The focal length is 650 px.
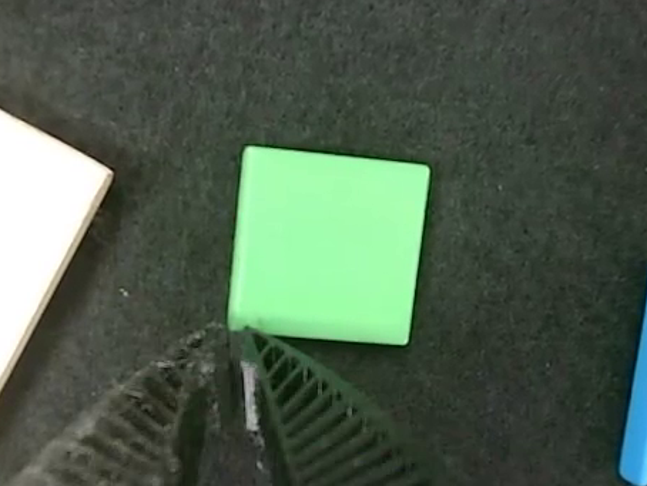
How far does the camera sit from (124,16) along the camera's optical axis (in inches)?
4.84

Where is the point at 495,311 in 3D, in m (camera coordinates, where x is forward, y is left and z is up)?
(0.142, -0.037, -0.015)

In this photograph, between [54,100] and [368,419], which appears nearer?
[368,419]

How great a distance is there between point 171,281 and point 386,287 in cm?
4.3

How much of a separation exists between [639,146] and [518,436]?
6.8 centimetres

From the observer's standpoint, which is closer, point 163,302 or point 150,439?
point 150,439

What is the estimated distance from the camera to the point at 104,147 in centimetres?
12.5

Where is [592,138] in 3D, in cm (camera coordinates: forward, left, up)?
(14.2, -5.6, 2.2)

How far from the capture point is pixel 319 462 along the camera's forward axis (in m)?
0.092

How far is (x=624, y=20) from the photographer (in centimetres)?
14.0

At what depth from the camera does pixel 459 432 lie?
0.470ft

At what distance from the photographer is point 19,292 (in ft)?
0.401

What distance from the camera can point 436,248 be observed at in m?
0.138

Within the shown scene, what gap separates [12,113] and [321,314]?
0.071 metres

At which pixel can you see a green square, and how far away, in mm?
(334,244), 126 mm

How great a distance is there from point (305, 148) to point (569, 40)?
59 millimetres

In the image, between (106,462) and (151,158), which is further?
(151,158)

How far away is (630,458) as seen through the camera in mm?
145
